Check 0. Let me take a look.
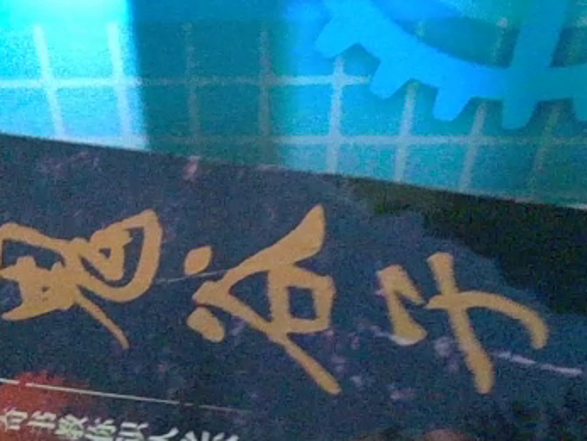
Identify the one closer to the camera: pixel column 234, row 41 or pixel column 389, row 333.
Pixel column 389, row 333.
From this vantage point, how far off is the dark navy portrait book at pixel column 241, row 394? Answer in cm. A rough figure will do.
13 centimetres.
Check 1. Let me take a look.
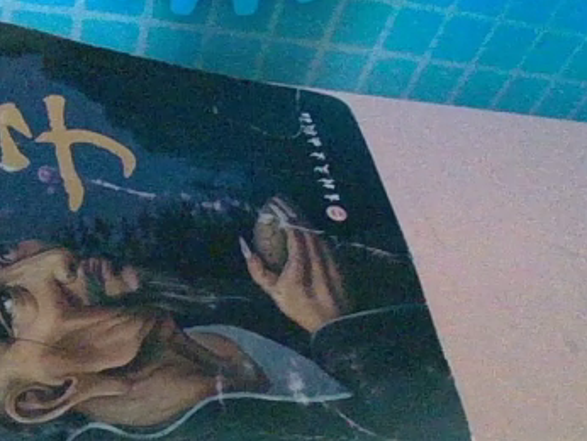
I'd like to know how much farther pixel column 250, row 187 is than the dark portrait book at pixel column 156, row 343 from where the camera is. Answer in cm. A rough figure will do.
4 centimetres.
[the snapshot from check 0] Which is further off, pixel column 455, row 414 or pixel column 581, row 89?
Pixel column 581, row 89.
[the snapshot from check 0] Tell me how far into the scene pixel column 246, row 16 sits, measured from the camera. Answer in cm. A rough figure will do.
32 centimetres.
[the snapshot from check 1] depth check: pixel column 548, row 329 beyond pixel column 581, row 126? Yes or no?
No.
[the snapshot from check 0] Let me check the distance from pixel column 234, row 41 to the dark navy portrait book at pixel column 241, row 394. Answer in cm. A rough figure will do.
24 centimetres.
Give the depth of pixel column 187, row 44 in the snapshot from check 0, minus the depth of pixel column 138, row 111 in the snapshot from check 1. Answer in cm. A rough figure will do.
16 centimetres.
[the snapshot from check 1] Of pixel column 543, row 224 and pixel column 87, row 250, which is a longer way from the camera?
Pixel column 543, row 224.
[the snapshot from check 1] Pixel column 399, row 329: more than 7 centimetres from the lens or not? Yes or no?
Yes.
